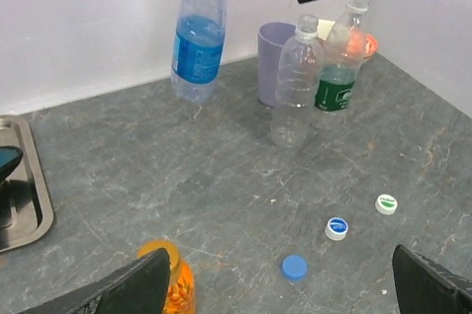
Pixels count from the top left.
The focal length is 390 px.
Prompt: How far left/right must the TCP travel to sit in line with the orange bottle in centimetres? Number only. Positive means right.
Response: -10.4

Prompt: Is the blue cap seen at (294,266) less than 20 centimeters away from the gripper tips or not?
Response: No

Prompt: Quick check: fingertips to the orange bottle, along the approach axis, how far in centimetres? Number only.
Response: 9.0

